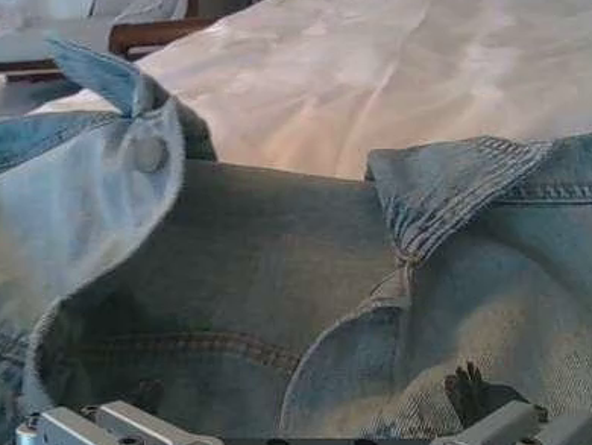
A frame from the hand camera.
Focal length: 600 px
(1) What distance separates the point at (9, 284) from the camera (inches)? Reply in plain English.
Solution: The distance between the lens and the point at (9, 284) is 11.7 inches.
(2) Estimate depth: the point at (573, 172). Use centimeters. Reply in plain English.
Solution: From where the picture was taken, the point at (573, 172) is about 28.9 centimeters away.
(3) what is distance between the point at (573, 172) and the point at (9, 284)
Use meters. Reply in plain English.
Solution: The estimated distance from the point at (9, 284) to the point at (573, 172) is 0.285 meters.
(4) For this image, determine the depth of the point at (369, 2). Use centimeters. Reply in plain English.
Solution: Looking through the camera, the point at (369, 2) is about 121.4 centimeters away.
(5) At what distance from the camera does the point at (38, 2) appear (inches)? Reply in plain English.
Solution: The depth of the point at (38, 2) is 154.6 inches.
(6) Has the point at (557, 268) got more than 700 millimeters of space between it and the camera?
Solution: No.
